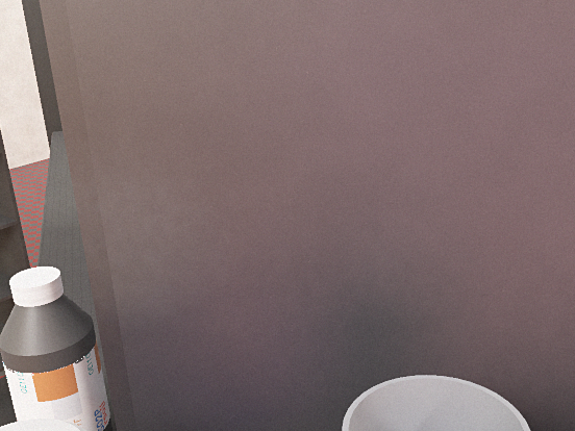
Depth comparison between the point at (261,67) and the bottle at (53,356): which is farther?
the bottle at (53,356)
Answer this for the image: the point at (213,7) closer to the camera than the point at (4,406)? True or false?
true
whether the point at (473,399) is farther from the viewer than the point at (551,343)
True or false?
false
